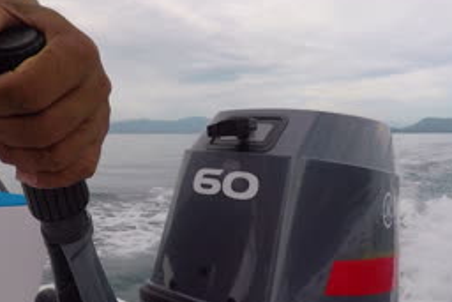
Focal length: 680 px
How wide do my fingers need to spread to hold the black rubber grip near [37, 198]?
41 mm
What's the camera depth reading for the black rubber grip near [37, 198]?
447 mm
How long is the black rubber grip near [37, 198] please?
130 mm
